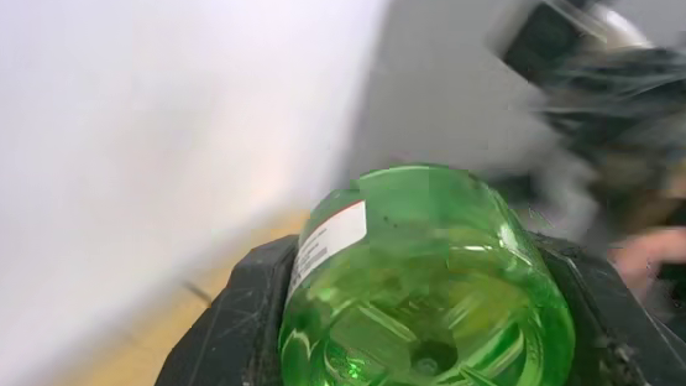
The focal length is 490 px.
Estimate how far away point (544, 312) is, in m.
0.068
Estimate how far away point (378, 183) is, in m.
0.082
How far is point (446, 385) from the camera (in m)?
0.074
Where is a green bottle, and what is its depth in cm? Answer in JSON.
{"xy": [425, 338], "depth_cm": 7.1}
